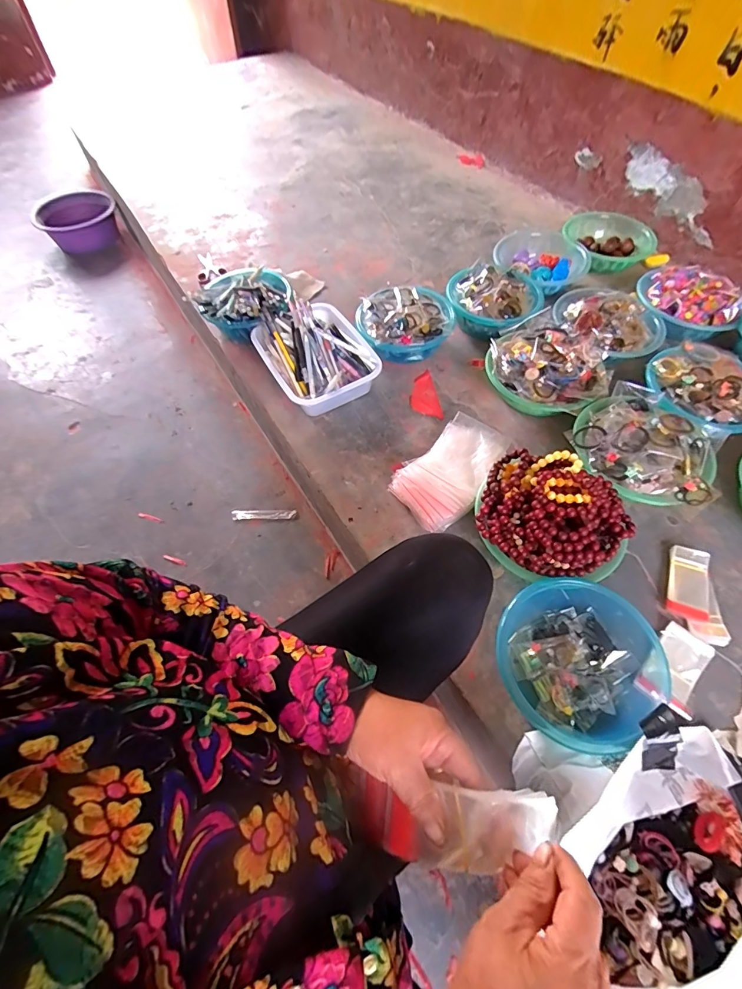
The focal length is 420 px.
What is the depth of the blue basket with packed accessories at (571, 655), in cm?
61.6
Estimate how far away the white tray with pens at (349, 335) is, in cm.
93.1
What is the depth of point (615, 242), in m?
1.138
